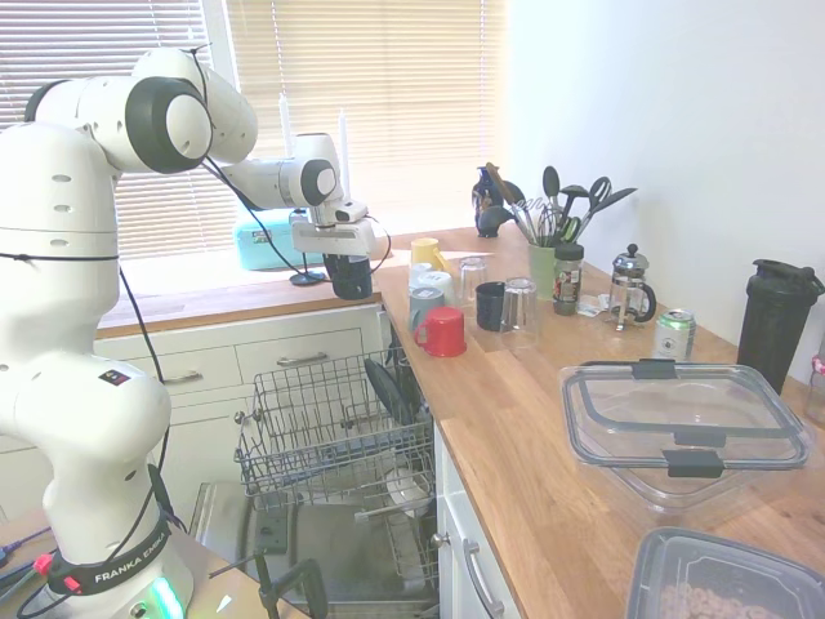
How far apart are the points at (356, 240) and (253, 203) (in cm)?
21.8
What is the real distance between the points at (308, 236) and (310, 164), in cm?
21.6
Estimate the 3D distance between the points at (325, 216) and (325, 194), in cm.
8.2
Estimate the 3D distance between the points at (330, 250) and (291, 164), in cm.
22.8
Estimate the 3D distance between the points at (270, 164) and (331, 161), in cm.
12.5
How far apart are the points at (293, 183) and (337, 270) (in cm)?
25.9
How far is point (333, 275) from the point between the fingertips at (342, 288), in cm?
4.0
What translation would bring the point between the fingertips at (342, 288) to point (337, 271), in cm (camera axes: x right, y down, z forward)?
-0.7, -3.6, -3.3
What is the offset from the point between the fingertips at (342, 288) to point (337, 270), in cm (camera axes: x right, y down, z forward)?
-0.7, -3.9, -3.4
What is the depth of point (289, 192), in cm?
93.7
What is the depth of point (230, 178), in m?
0.900
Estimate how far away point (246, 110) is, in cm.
73.1
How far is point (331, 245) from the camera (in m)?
1.102
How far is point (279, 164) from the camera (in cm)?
94.6
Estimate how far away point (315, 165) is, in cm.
94.1
